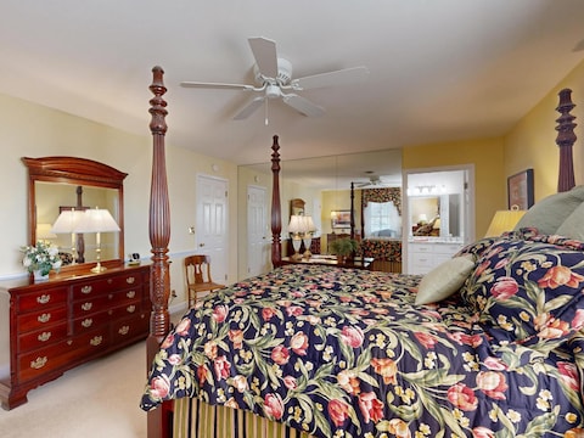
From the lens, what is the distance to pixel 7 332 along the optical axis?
196 cm

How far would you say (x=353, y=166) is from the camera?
4.86m

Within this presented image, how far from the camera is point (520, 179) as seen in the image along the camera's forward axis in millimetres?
3433

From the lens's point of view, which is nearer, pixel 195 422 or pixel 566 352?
pixel 566 352

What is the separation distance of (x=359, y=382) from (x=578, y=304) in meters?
0.72

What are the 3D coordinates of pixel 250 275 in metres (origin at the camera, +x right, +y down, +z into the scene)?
(-0.85, 1.10, 5.66)

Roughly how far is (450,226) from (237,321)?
13.6 feet

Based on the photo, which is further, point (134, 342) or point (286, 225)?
point (286, 225)

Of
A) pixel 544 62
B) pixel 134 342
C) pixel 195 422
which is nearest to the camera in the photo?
pixel 195 422

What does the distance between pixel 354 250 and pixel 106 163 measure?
353 centimetres

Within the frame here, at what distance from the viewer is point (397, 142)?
13.8 ft

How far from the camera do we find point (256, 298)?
1.55 m

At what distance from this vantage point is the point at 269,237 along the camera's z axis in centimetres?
588

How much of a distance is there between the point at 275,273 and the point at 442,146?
331cm

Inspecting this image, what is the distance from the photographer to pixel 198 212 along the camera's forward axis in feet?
15.0

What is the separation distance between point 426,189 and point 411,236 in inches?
28.8

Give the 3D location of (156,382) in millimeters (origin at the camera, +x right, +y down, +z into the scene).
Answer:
(-647, 772, 1330)

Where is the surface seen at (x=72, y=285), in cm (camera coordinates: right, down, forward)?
(-185, 56, 229)

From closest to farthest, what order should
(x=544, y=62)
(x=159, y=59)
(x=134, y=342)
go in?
1. (x=159, y=59)
2. (x=544, y=62)
3. (x=134, y=342)

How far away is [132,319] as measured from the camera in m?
2.83

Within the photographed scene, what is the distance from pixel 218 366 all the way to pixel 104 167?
2701 millimetres

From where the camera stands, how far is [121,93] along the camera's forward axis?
7.63 feet

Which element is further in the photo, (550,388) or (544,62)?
(544,62)
